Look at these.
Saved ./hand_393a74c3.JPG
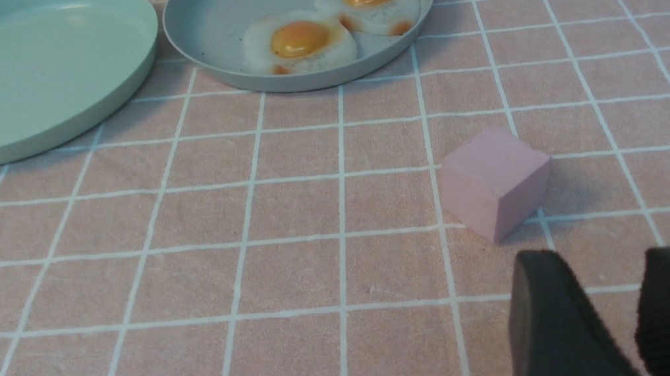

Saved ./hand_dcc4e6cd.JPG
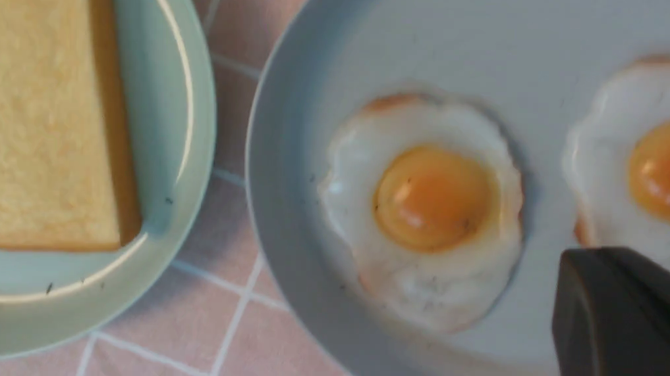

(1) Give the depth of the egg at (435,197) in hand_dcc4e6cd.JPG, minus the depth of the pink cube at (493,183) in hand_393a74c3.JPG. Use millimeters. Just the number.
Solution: -45
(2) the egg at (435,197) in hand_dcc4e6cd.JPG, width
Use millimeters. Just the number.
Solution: 66
